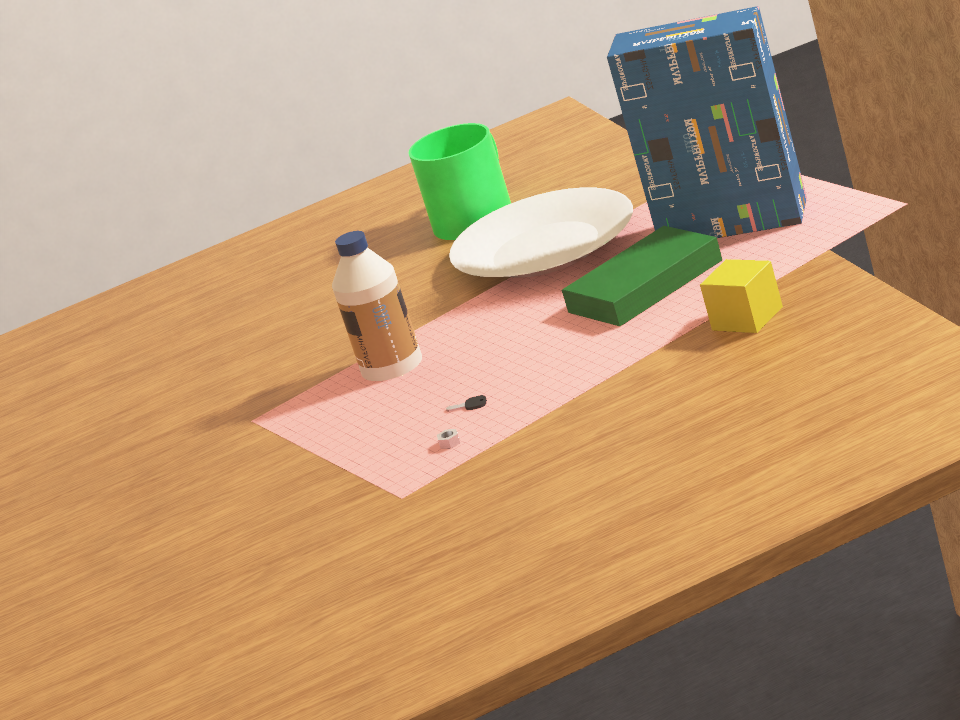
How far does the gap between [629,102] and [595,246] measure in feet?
0.57

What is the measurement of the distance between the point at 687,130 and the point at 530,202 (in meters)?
0.28

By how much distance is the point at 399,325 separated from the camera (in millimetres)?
2743

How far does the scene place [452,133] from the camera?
305.9 centimetres

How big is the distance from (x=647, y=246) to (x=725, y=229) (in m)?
0.09

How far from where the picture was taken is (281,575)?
246.3cm

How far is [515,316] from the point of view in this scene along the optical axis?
110.47 inches

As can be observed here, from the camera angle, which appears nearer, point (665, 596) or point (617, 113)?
point (665, 596)

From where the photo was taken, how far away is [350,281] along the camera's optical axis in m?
2.72

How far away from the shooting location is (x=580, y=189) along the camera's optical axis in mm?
2993

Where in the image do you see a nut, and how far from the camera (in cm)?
(448, 438), 258.5 cm

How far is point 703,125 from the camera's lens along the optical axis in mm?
2778

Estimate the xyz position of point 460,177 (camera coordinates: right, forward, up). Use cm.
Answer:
(-2.1, 298.7, 19.7)

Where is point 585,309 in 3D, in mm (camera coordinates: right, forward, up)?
(105, 2749, 50)

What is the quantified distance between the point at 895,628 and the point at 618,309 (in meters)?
1.25

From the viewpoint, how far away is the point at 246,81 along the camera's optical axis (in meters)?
5.53

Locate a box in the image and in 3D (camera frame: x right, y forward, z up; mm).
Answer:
(708, 125), at (229, 2777, 235)

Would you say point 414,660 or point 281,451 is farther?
point 281,451

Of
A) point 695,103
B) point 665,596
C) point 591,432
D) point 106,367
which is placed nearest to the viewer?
point 665,596
